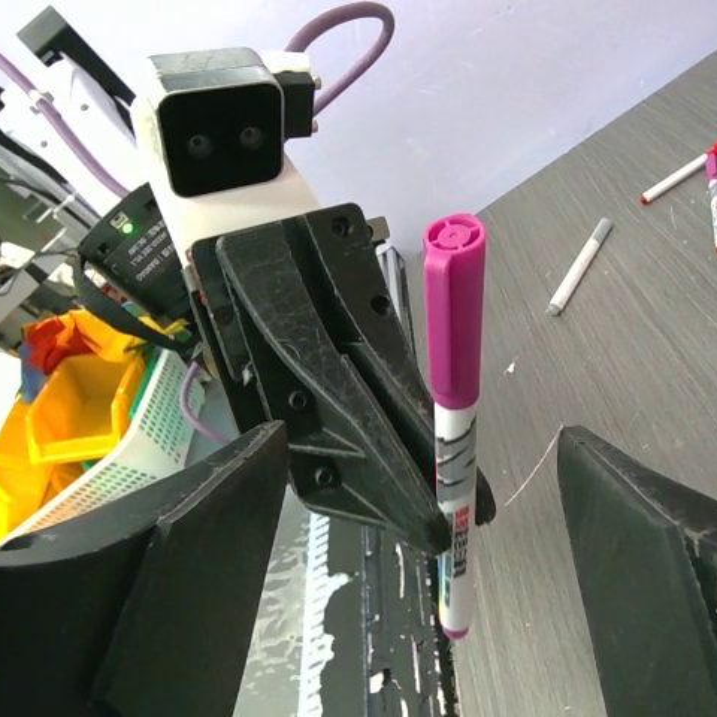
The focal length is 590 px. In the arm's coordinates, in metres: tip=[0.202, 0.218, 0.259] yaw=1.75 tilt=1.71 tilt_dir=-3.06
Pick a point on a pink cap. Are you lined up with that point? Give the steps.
Pink cap: at (456, 239)
Going straight down, the gripper lands at: (473, 490)
Gap right in the image ≈ 0.037 m (as if seen from straight overhead; perspective puts the point's pixel left of the landing spot)
Gap up in the image ≈ -0.005 m (as if seen from straight overhead; perspective puts the point's pixel above the landing spot)
Image right, in the arm's axes = (cos(yaw), sin(yaw)) = (cos(1.75), sin(1.75)) = (-0.178, 0.984)
Image up, in the arm's axes = (-sin(yaw), cos(yaw)) = (-0.984, -0.178)
Move = gap right × image right + gap up × image up = 0.037 × (-0.178, 0.984) + (-0.005) × (-0.984, -0.178) = (-0.002, 0.037) m
Goal = tip + move = (0.202, 0.218) + (-0.002, 0.037) = (0.200, 0.255) m
Distance to move = √((-0.002)² + 0.037²) = 0.037 m
Lined up (within 0.02 m)? 0.037 ≥ 0.02, so no
